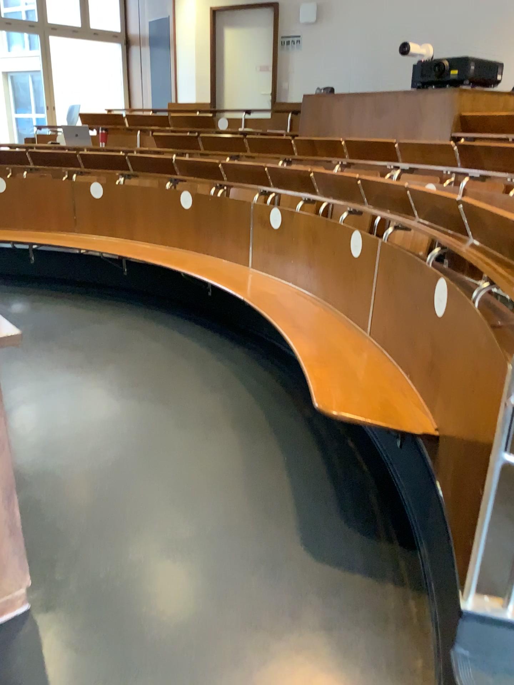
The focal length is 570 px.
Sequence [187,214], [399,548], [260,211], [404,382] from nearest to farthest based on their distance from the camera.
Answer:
[399,548] < [404,382] < [260,211] < [187,214]

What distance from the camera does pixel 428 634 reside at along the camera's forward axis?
1.78 meters

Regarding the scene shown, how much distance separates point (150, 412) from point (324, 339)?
1.07 m

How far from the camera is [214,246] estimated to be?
4543 millimetres

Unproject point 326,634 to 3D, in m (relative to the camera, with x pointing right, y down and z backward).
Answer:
(0.22, 0.95, -1.80)

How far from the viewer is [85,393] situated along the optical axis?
3.44m

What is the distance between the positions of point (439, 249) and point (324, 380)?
0.73m

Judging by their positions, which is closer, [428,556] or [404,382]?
[428,556]

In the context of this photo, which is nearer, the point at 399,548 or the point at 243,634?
the point at 243,634

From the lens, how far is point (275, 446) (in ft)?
9.50

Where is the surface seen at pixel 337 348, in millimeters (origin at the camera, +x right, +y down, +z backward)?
(415, 66, -2902)

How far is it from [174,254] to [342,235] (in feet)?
5.93

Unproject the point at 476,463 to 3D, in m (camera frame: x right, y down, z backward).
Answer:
(0.59, 0.34, -1.51)

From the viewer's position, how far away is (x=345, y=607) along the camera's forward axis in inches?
75.1

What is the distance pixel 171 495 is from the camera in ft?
8.16

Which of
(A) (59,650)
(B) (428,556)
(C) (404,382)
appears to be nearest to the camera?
(A) (59,650)

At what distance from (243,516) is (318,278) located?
1.66 m

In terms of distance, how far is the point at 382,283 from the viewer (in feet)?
9.15

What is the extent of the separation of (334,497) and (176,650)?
0.99 m

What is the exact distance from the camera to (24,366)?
379cm

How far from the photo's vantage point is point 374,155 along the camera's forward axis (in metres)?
4.69

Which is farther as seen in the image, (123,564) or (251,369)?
(251,369)

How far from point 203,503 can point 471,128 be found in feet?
11.7
